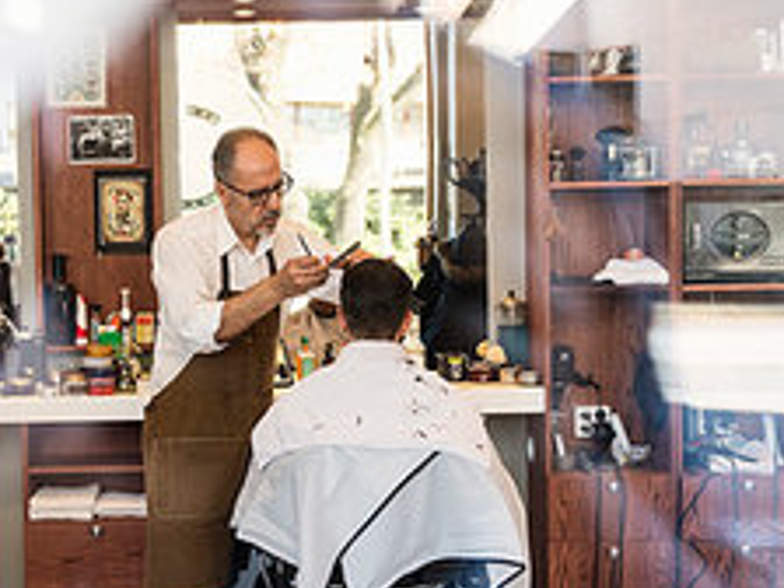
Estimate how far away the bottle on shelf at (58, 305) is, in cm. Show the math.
Edges: (59, 253), (59, 346)
Physical size ≈ 19.4 cm
Size in pixels = 346 - 253 = 93 px
Focal length ≈ 1420 px
Depth = focal length · physical size / size in pixels = 1420 · 19.4 / 93 = 296.2 cm
